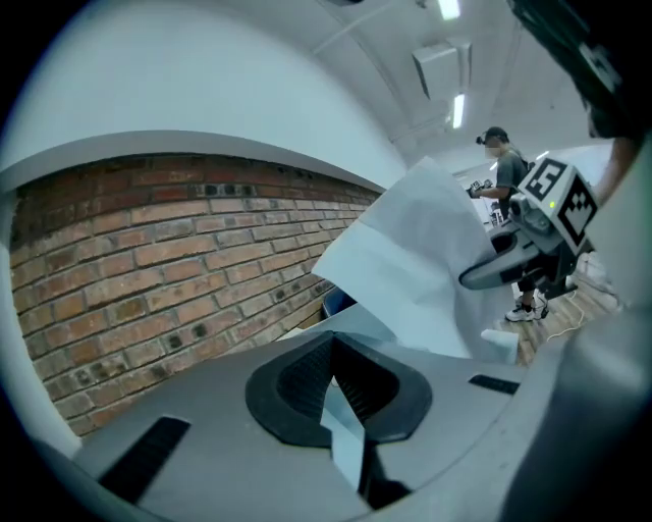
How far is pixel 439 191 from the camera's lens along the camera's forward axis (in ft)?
0.466

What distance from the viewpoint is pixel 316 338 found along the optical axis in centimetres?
9.6

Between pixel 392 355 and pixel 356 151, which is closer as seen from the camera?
pixel 392 355

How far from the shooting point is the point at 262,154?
1.530 feet

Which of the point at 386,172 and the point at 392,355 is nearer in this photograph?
the point at 392,355

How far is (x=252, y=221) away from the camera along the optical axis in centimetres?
50.3

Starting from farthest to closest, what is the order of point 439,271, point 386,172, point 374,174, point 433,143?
1. point 433,143
2. point 386,172
3. point 374,174
4. point 439,271

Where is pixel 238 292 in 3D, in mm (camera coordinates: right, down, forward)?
(-272, 100, 437)

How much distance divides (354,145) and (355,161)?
0.191 m

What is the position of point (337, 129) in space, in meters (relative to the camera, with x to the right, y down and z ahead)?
(0.073, -0.826, 0.806)

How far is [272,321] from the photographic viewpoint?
50.1 centimetres

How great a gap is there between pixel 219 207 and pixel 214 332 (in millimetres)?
382

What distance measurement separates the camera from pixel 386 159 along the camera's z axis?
65.52 inches

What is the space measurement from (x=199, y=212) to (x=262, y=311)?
0.372m

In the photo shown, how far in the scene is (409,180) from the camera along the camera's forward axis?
146mm

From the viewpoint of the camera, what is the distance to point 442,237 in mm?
161

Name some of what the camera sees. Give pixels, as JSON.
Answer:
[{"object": "brick wall", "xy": [153, 275]}]

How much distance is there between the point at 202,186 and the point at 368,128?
179.1 cm
